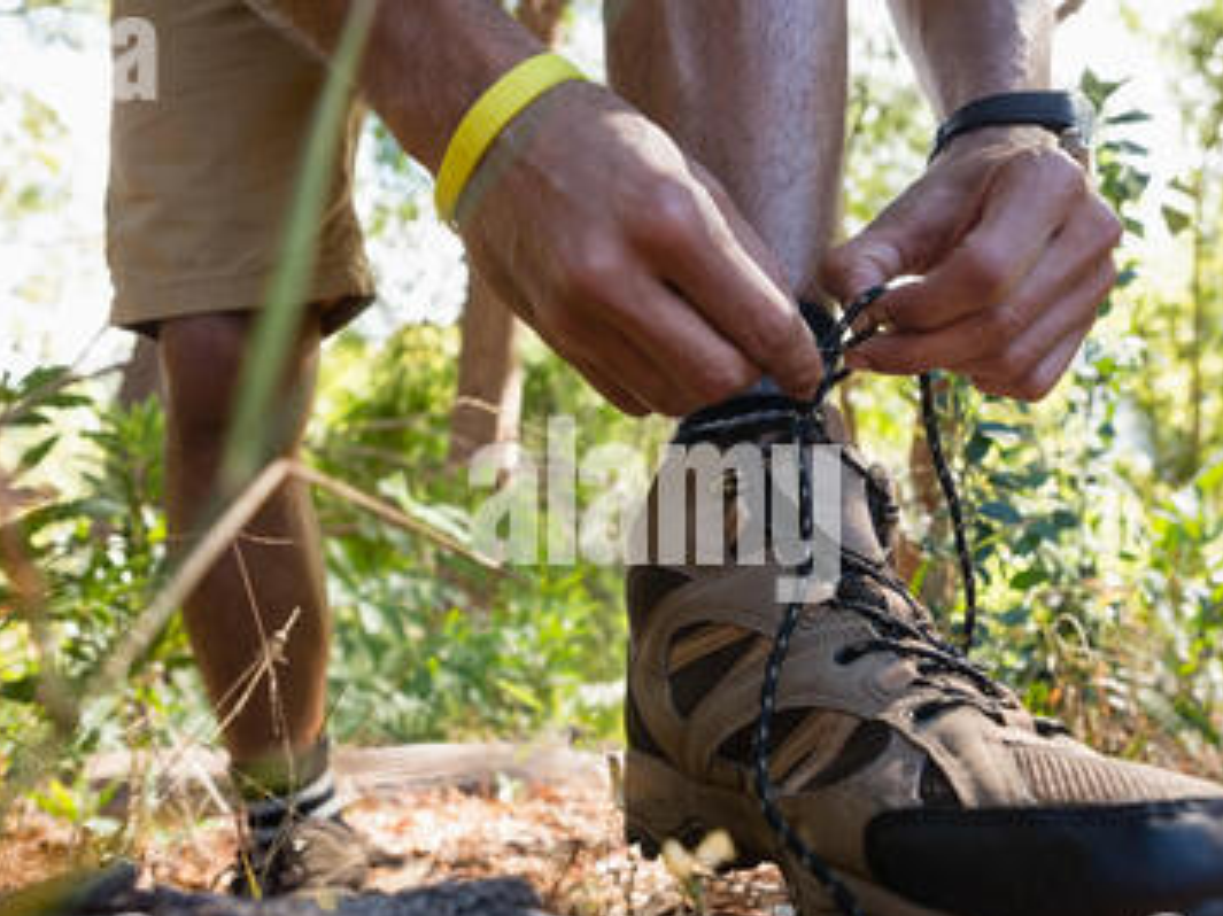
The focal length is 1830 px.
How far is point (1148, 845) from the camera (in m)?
0.599
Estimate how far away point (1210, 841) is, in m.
0.600
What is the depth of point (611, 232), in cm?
62.8
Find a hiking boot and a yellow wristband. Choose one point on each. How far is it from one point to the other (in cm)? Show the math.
Hiking boot: pixel (928, 776), depth ≈ 64.9 cm
Yellow wristband: pixel (494, 122), depth ≈ 65.8 cm
Offset across the image ≈ 28.0 cm
Depth offset = 65.8 - 64.9 = 0.9 cm
Straight-line distance = √(offset across the image² + depth offset²) = √(28.0² + 0.9²) = 28.0 cm
